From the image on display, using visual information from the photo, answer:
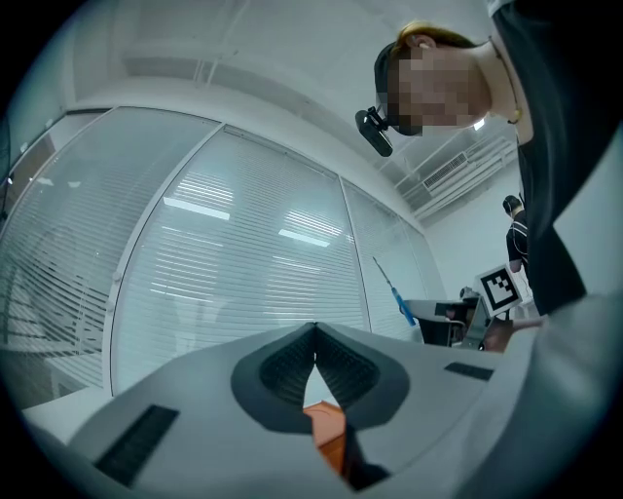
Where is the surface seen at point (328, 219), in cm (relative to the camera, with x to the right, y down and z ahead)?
(10.9, -19.5, 94.1)

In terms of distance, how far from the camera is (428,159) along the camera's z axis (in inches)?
71.13

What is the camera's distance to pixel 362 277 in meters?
0.865

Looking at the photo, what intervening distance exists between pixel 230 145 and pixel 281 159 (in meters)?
0.378

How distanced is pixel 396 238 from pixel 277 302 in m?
1.409

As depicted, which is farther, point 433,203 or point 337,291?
point 433,203

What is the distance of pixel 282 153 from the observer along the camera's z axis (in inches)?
40.63

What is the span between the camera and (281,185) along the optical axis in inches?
33.55

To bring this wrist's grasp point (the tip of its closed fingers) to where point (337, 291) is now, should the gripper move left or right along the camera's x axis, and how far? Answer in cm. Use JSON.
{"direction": "right", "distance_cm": 12.2}

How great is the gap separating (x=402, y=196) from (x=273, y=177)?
269.5 centimetres

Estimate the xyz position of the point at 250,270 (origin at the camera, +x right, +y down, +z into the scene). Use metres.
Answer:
(-0.238, 0.081, 0.543)

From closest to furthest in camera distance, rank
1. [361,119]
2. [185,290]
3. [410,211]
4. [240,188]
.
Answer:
[361,119], [185,290], [240,188], [410,211]

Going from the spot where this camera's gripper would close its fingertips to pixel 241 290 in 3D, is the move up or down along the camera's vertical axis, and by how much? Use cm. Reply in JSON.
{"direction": "down", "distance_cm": 9.7}

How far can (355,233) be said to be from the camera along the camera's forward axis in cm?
103.3

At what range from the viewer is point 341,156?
5.293 feet

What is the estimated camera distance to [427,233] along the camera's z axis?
237.1cm

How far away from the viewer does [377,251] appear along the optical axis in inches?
43.06

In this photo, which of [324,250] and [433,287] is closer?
[324,250]

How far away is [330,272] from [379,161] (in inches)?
96.52

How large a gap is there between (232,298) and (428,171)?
3.422m

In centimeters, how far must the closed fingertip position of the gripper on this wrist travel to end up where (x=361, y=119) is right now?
30.6

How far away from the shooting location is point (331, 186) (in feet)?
3.862

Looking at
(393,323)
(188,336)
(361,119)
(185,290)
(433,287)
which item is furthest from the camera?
(433,287)

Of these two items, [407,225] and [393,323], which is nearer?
[393,323]

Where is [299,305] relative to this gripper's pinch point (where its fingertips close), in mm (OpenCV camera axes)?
(-60, 180, 477)

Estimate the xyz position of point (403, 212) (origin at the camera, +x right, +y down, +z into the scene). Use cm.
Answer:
(140.3, -56.2, 200.2)

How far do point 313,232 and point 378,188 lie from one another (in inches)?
58.69
